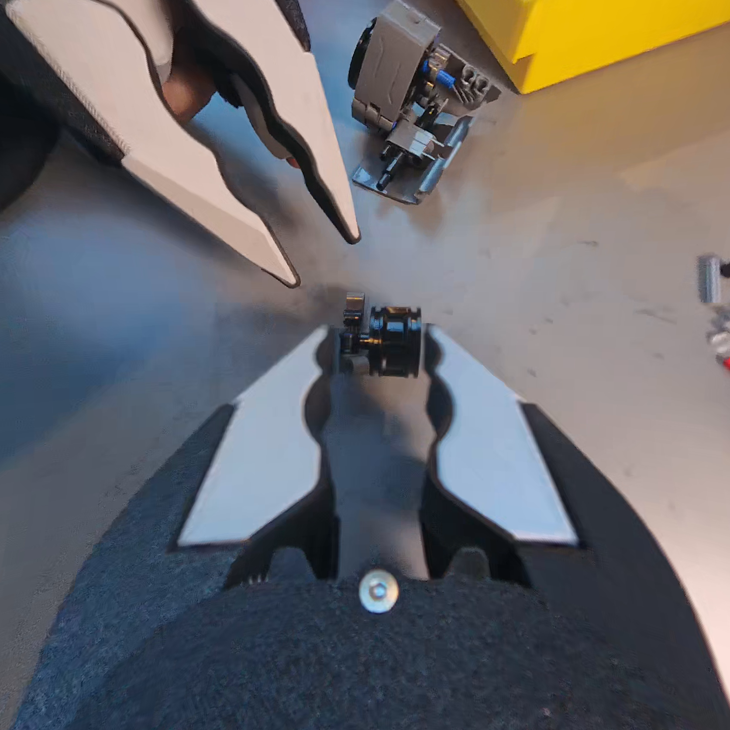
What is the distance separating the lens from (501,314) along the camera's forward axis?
0.17 m

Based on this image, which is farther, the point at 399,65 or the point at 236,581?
the point at 399,65

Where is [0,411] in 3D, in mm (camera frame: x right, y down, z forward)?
(-167, 21, 172)

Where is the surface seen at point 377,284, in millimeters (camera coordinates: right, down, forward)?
(7, -40, 175)

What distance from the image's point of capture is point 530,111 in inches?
7.66

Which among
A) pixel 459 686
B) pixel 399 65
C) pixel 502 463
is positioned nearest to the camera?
pixel 459 686

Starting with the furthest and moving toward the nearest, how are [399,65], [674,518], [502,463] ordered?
[399,65]
[674,518]
[502,463]

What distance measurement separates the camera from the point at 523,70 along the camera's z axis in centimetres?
18.6

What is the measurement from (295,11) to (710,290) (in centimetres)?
20.9

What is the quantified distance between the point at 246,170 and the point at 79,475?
0.17 meters

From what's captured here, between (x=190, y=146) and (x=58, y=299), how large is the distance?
12.5 centimetres

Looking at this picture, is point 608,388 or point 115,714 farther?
point 608,388

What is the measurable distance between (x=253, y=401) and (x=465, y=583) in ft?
0.22

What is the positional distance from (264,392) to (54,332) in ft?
0.49

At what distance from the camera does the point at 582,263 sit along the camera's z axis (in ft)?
0.55

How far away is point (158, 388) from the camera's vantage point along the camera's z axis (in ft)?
0.55

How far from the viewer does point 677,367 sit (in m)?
0.15

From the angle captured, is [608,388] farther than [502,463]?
Yes

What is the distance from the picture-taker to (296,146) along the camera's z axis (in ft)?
0.43

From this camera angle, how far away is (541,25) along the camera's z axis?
158mm

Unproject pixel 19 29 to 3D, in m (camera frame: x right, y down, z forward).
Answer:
(-0.092, -0.090, 0.100)

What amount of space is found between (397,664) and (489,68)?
27.7 cm

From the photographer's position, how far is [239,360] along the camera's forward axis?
170 millimetres
